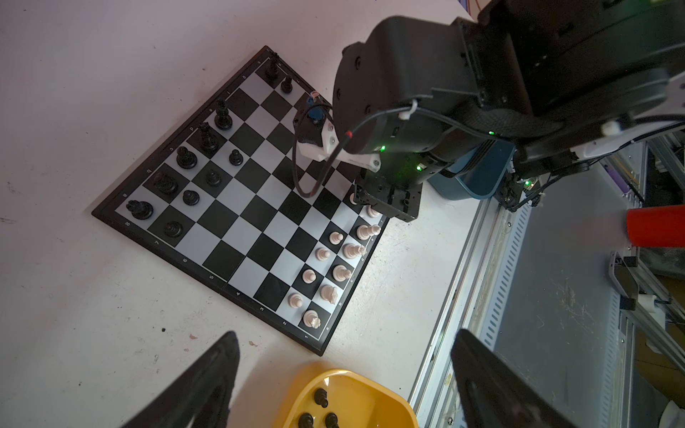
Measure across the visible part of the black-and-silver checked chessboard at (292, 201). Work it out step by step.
Actual span ≈ 28.4 cm
Endpoints: (177, 129), (372, 251)
Apparent span = √((372 - 177)² + (251 - 129)²) = 230 px
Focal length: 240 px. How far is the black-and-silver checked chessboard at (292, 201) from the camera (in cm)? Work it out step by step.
Distance from the camera = focal length · actual span / apparent span = 240 · 28.4 / 230 = 29.6 cm
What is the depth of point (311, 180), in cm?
32.9
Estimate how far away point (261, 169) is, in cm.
30.5
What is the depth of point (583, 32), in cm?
10.6
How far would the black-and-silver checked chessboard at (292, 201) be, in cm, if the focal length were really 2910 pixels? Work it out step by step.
Distance from the camera = focal length · actual span / apparent span = 2910 · 28.4 / 230 = 359.3 cm
